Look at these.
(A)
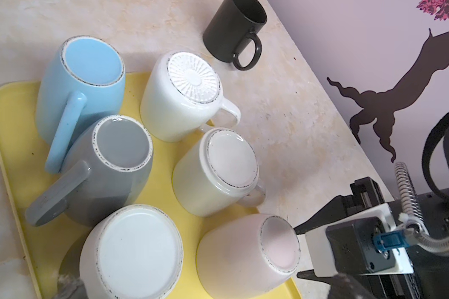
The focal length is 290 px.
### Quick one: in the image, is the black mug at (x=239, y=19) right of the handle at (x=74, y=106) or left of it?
right

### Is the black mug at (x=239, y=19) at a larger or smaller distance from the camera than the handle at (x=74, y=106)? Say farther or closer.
farther

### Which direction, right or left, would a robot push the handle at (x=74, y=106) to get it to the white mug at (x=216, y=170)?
right

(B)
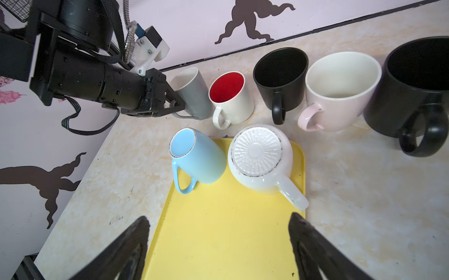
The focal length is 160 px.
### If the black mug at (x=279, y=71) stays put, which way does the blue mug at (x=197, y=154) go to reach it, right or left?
right

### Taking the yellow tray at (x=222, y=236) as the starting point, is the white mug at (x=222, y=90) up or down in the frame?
up

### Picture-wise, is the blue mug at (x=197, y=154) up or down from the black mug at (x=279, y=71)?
down

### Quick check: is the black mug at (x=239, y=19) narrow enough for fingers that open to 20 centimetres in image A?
Yep.

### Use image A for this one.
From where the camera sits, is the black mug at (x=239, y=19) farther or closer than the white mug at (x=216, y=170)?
farther

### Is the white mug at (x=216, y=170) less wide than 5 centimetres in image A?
Nope.

